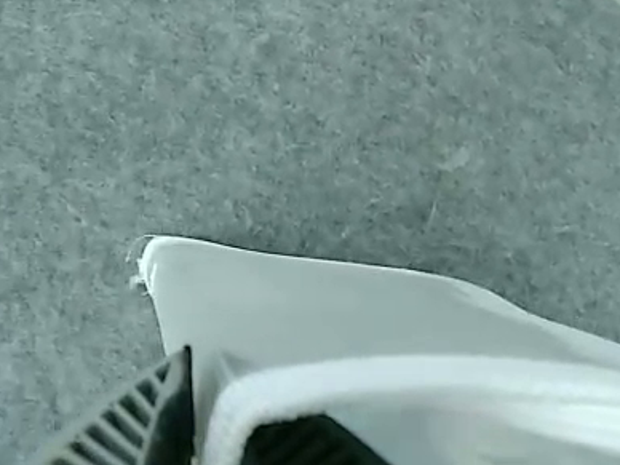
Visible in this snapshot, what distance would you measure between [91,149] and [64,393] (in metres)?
0.104

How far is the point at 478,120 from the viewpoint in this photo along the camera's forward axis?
372 mm

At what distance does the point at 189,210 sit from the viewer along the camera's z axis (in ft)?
1.006

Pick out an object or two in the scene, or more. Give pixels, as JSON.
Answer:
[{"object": "translucent white pouch", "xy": [400, 321]}]

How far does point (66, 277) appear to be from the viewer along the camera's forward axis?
28.2 centimetres

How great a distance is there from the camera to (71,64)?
31.8 centimetres

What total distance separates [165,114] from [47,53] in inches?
2.26

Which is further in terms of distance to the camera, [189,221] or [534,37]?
[534,37]

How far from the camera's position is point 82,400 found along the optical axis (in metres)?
0.270

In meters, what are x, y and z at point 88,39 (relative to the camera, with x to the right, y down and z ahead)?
(-0.098, -0.086, 0.325)

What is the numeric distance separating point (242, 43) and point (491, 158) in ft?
0.442

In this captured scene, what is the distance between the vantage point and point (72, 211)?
0.958ft

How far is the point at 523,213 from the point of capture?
0.368 m

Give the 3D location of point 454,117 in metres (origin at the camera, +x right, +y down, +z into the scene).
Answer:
(0.071, -0.056, 0.368)

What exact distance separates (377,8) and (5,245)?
8.26 inches

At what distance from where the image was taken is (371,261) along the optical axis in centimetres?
33.7

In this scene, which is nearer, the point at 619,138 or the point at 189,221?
the point at 189,221
